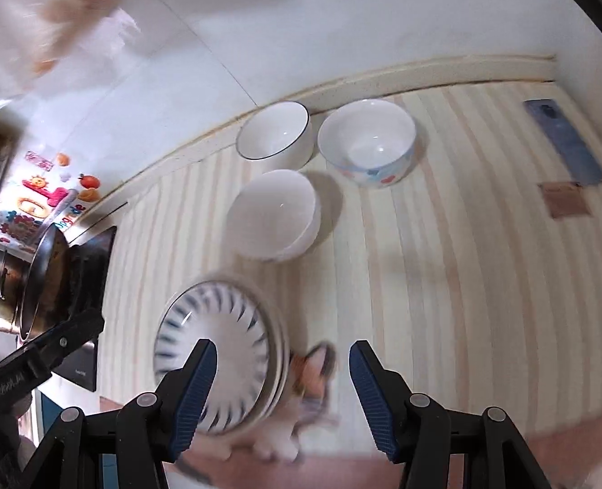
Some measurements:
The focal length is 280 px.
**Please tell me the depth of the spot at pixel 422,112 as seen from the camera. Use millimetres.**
351

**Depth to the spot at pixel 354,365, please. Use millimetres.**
102

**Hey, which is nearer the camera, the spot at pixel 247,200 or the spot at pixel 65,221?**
spot at pixel 247,200

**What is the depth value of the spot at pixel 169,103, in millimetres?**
392

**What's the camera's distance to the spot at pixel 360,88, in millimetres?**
381

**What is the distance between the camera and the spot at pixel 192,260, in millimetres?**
417

